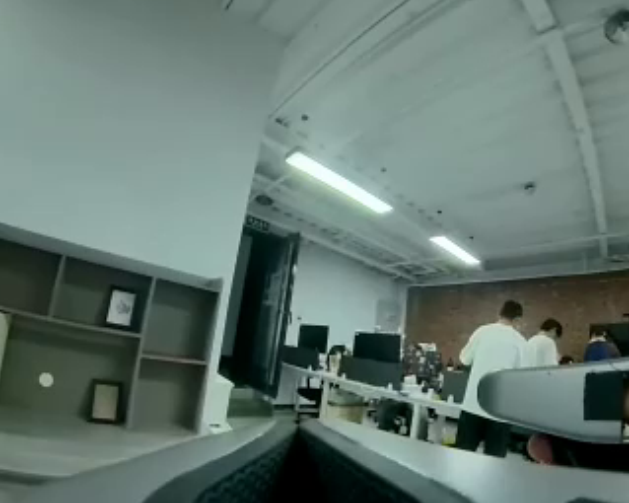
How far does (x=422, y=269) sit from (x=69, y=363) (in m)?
5.047

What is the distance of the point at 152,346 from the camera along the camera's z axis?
0.926 meters

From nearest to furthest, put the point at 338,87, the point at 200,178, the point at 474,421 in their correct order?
the point at 200,178
the point at 474,421
the point at 338,87

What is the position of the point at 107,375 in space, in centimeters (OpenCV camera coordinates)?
(-69.5, 40.9, 81.2)

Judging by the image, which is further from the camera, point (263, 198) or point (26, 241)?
point (263, 198)

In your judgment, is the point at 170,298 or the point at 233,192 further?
the point at 233,192

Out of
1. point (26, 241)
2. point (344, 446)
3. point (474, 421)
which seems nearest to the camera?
point (344, 446)

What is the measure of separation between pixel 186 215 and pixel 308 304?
3.235 m

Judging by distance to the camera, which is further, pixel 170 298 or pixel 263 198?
pixel 263 198

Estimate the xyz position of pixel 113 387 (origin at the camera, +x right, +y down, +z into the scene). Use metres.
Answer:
(-0.675, 0.449, 0.809)

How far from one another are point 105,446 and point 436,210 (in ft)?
11.872

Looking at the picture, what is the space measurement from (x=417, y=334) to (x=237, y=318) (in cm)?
323.7

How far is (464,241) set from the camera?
4216 mm

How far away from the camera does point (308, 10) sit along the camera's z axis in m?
1.388

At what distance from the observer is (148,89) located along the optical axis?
104.0cm

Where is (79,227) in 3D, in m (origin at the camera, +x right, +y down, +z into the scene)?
(-0.773, -0.096, 0.826)

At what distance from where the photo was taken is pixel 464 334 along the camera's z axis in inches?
185.15

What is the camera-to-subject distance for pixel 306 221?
162.25 inches

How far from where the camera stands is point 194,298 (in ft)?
3.442

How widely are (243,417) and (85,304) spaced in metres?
2.886

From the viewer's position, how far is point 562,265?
405.9cm

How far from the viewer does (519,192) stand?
273.7cm

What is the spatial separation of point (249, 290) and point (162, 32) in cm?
348.1
